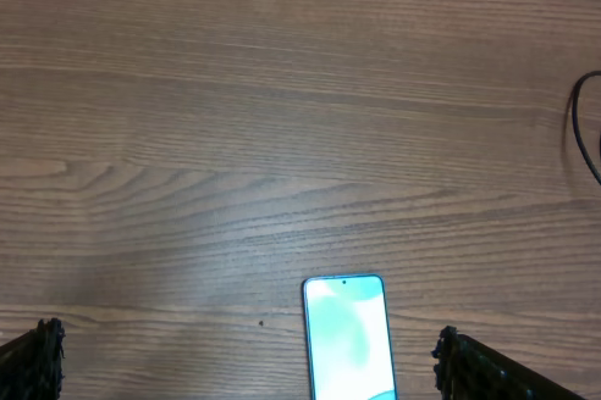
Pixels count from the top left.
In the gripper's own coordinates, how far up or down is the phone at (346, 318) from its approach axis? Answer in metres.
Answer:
The TCP, moving up or down in the gripper's frame to center on the phone at (346, 318), needs to go 0.167 m down.
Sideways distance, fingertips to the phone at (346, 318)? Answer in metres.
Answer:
Laterally, the phone at (346, 318) lies away from the gripper tips by 0.081 m right.
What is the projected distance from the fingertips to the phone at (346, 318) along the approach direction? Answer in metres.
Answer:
The along-axis distance from the fingertips to the phone at (346, 318) works out to 0.202 m.
